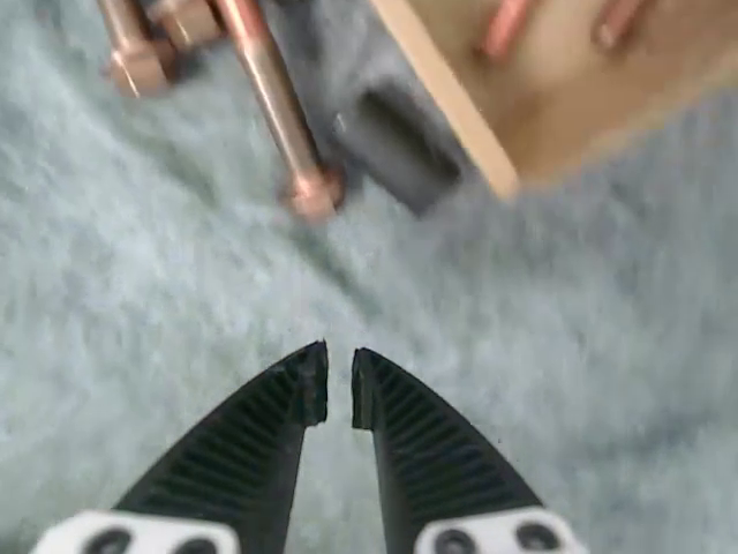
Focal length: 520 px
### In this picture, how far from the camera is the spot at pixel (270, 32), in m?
0.13 metres

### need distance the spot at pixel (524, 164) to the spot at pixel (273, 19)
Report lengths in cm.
8 centimetres

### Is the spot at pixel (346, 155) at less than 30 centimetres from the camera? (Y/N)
Y

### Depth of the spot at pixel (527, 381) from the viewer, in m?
0.18 metres

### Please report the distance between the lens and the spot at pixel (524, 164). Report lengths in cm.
12 centimetres

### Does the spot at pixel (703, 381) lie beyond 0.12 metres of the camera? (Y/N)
Y

